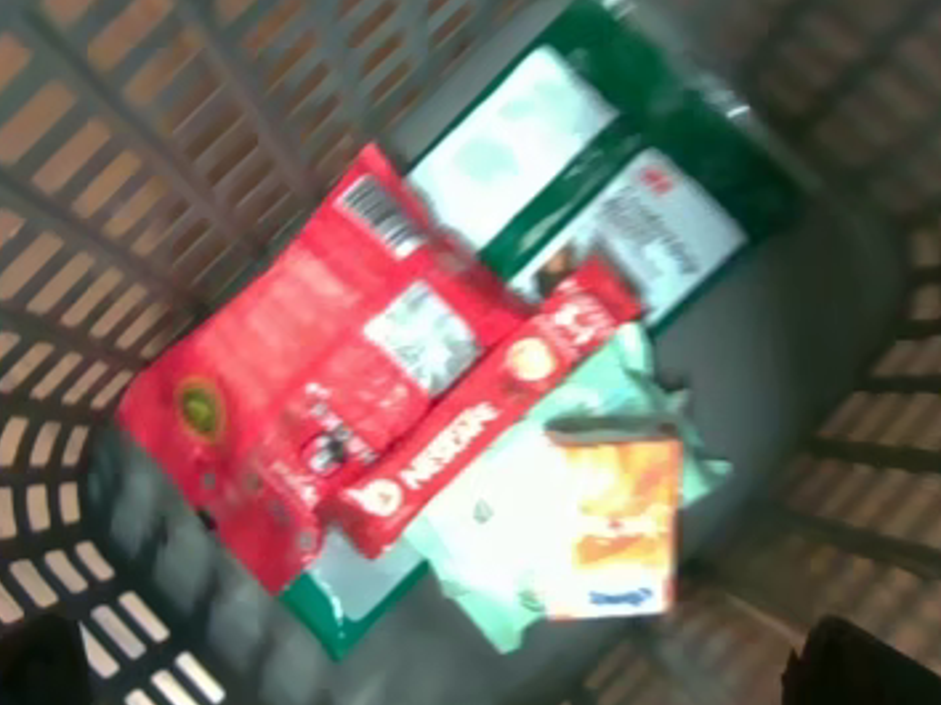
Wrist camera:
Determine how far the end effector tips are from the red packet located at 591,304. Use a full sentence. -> The red packet located at 591,304 is located 28.8 cm from the end effector's fingertips.
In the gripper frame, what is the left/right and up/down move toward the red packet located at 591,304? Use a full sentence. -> The sideways and vertical offset from the gripper's axis to the red packet located at 591,304 is 6.7 cm right and 7.0 cm down.
